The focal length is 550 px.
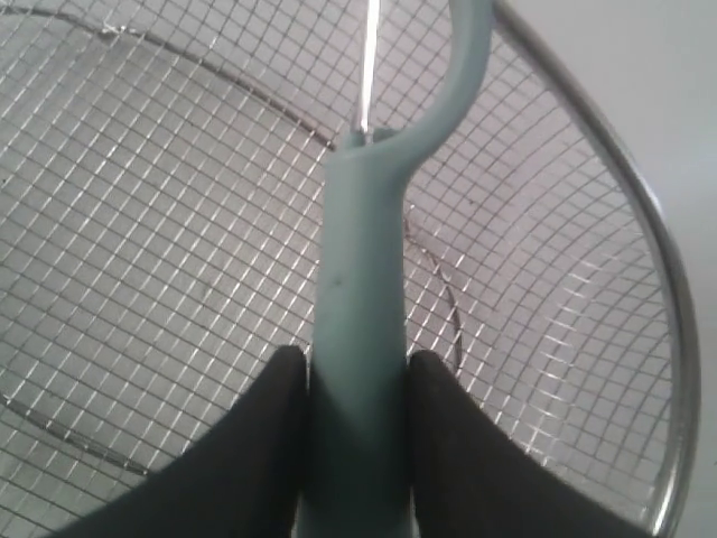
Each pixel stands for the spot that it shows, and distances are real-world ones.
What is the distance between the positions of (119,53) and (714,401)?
0.267m

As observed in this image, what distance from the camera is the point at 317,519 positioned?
0.095 m

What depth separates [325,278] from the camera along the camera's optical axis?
11.0 centimetres

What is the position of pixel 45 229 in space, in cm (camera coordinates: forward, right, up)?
(17.8, -10.0, 0.5)

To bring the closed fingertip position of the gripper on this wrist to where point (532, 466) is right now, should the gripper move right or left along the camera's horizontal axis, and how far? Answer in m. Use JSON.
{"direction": "right", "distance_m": 0.024}

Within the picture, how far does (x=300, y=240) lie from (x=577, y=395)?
0.408 feet

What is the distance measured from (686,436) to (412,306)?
0.297 ft

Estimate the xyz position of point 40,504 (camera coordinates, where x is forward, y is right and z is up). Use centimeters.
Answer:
(16.8, -9.6, -7.8)

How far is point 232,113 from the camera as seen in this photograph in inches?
7.71

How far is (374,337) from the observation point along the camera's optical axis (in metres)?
0.104

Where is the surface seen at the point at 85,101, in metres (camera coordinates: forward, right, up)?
(0.185, -0.090, 0.048)

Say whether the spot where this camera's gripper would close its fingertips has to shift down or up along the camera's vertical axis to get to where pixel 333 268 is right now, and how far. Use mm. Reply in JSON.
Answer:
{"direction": "up", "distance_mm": 27}

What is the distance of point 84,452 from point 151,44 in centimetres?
13.4

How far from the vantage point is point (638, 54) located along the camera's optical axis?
0.249 meters

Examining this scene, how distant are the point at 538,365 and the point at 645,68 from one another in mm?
142

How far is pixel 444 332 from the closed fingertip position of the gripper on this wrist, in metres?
0.089

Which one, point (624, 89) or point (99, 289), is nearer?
point (99, 289)

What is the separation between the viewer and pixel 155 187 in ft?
0.613

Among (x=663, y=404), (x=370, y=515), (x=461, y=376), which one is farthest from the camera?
(x=663, y=404)

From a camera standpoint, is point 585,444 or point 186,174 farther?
point 585,444

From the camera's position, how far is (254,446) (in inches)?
3.08

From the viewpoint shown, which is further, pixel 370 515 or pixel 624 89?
pixel 624 89

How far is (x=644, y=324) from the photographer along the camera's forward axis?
0.230 m

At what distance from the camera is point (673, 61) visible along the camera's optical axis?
25.3cm

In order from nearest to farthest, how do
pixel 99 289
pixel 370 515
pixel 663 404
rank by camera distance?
pixel 370 515 < pixel 99 289 < pixel 663 404

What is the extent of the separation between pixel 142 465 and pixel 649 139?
0.237m

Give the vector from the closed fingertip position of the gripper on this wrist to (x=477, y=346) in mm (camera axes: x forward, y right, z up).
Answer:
(84, 45, -6)
